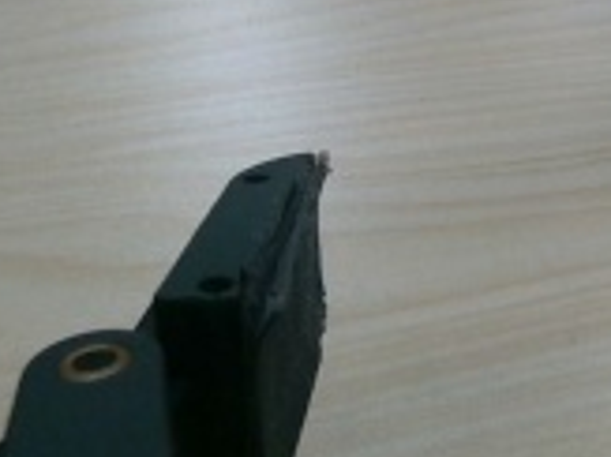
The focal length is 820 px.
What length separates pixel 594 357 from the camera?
16.9 cm

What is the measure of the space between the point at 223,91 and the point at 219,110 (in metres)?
0.010

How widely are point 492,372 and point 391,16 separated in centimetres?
15.5

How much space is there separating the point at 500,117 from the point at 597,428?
0.349 feet

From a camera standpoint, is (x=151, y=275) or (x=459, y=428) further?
(x=151, y=275)

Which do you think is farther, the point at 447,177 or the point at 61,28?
the point at 61,28

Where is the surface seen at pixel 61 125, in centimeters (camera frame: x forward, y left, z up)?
(23.6, 6.6, 2.9)

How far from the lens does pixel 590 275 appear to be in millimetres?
187

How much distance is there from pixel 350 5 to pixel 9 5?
11.5 cm

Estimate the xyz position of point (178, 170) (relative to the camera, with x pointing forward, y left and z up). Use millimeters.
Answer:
(220, 32, 16)

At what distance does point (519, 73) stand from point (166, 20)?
0.393ft

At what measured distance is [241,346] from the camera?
7.4cm

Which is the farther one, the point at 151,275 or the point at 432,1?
the point at 432,1

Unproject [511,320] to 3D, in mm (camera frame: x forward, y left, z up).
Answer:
(178, -46, -20)

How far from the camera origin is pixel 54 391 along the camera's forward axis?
69 millimetres

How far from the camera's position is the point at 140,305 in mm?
185

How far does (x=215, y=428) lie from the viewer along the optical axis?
0.078m

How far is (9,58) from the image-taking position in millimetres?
263

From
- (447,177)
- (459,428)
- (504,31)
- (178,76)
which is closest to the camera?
(459,428)

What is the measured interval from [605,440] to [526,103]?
0.387 feet

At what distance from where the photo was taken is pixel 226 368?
0.246 ft

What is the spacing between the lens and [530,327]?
176mm

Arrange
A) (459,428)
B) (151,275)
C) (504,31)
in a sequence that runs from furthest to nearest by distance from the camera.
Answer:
(504,31) > (151,275) > (459,428)
